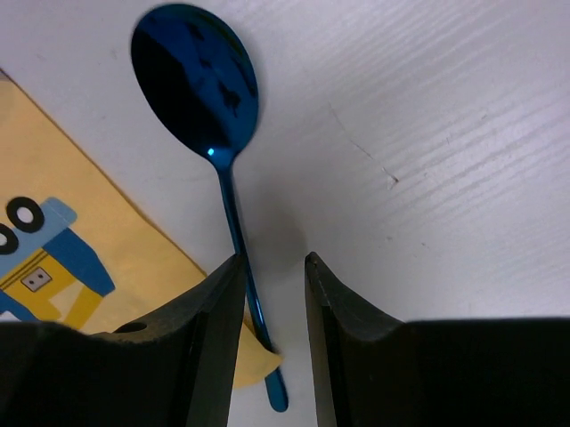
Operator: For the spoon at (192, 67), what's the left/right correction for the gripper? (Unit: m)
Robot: 0.025 to the left
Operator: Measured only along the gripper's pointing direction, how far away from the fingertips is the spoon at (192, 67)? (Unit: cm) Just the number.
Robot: 2.9
